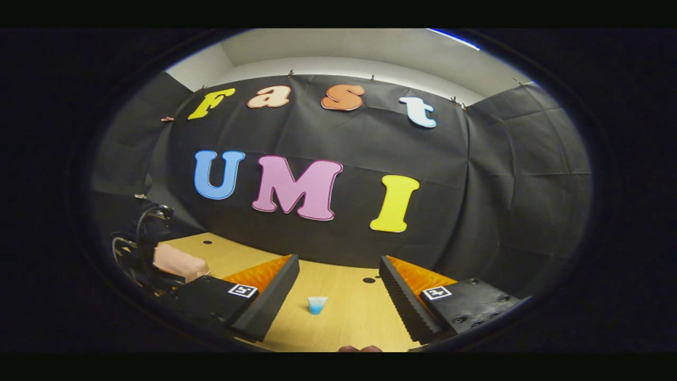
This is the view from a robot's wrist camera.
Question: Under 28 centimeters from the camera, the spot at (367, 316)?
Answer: no

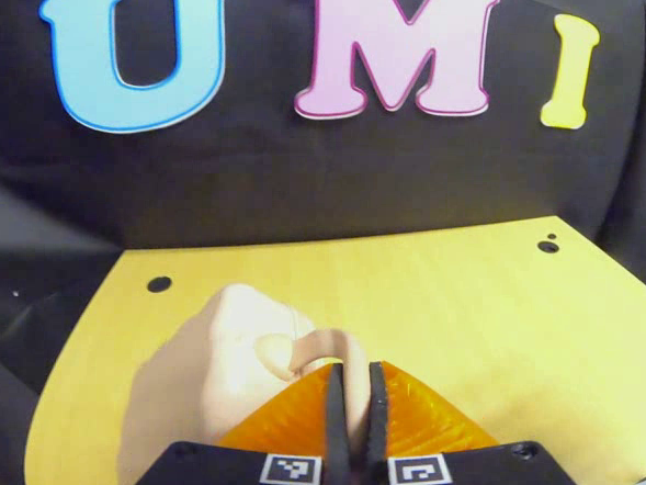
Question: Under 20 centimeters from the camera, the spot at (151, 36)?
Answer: no

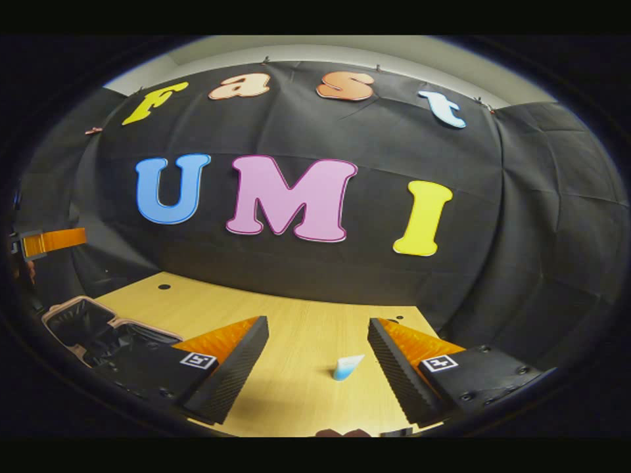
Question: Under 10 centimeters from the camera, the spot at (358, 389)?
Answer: no

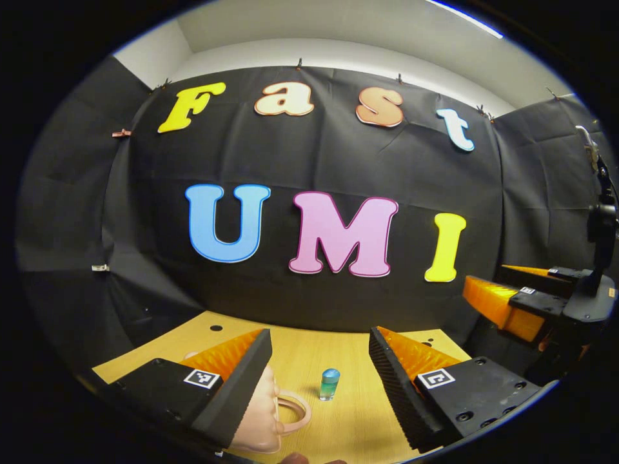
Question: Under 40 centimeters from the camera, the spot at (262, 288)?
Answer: no

